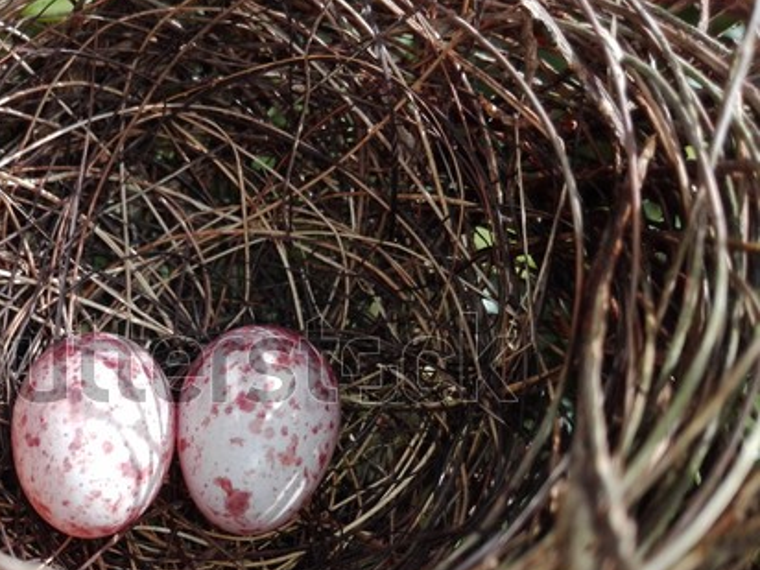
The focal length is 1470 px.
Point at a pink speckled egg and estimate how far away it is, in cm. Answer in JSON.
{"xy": [257, 428], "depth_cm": 13.9}
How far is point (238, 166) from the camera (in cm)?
15.1
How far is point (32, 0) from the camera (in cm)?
14.3
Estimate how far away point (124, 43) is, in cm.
14.9
